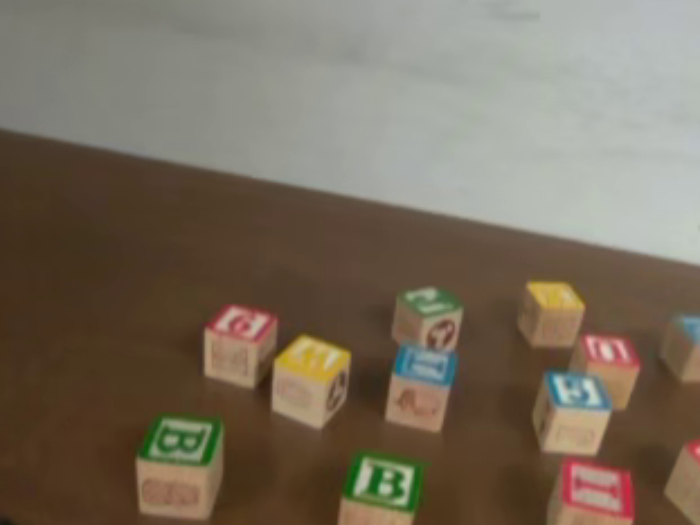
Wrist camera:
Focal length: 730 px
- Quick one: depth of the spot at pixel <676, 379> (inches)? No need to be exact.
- 17 inches
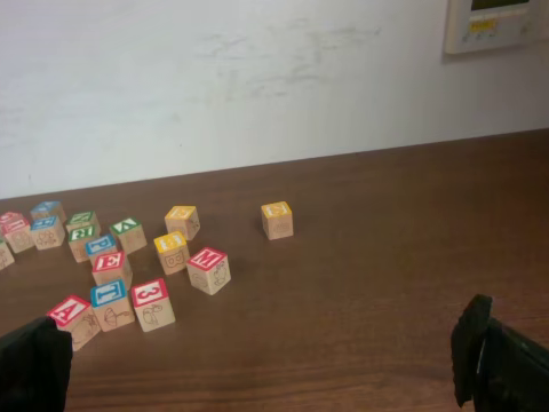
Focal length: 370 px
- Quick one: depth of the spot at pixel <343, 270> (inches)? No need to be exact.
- 15 inches
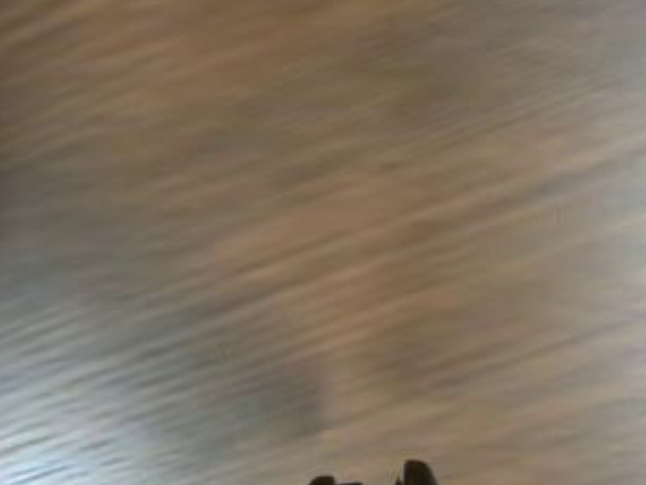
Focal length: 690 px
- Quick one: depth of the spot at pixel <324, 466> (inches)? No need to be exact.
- 4 inches
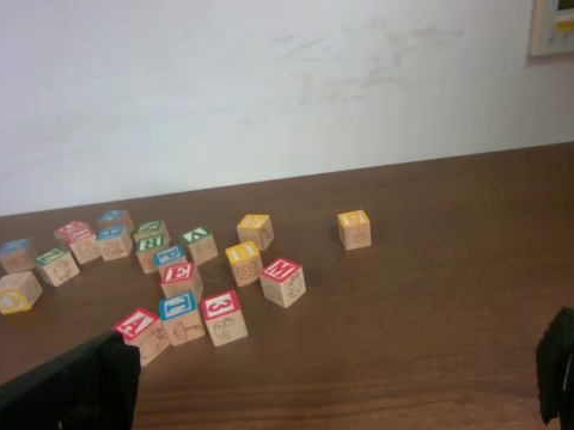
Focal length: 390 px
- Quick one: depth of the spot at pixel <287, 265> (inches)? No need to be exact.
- 15 inches
